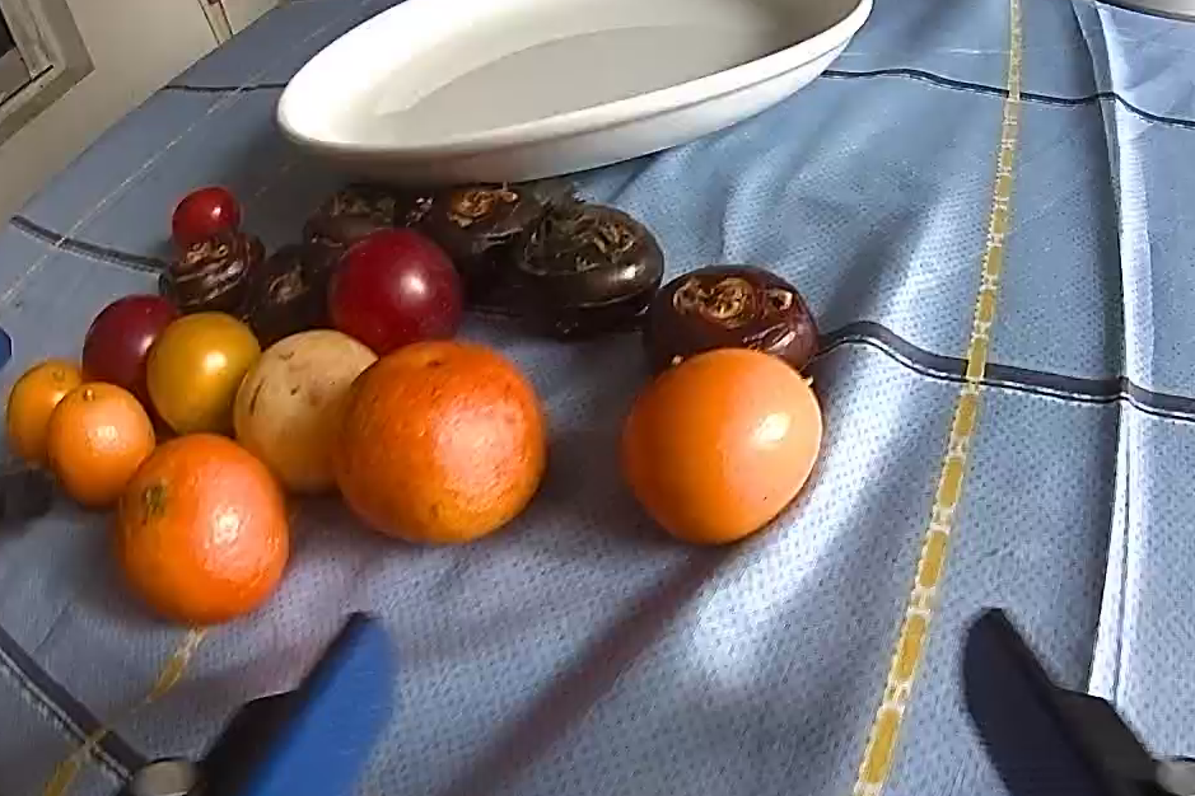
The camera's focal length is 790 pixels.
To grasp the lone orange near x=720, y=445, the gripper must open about 4.0 cm.
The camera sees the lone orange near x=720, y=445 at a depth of 14.2 cm.
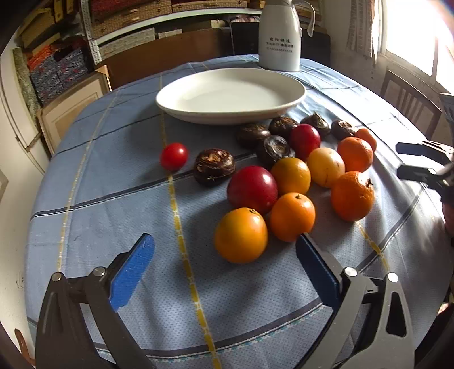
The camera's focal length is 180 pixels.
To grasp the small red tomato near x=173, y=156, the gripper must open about 3.3 cm.
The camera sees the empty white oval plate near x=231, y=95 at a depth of 29.1 cm.
